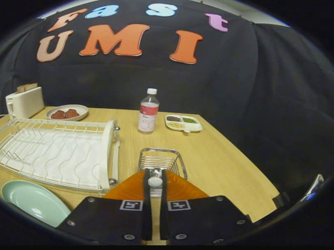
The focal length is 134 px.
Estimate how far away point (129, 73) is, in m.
0.676
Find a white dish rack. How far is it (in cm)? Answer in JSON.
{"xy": [54, 152], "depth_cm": 29.7}
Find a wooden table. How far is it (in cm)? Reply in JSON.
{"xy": [222, 165], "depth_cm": 33.7}
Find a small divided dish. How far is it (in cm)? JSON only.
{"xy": [183, 122], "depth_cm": 55.9}
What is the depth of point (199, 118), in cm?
70.0
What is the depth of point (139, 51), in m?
0.615
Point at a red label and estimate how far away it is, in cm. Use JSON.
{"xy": [148, 112], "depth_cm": 42.4}
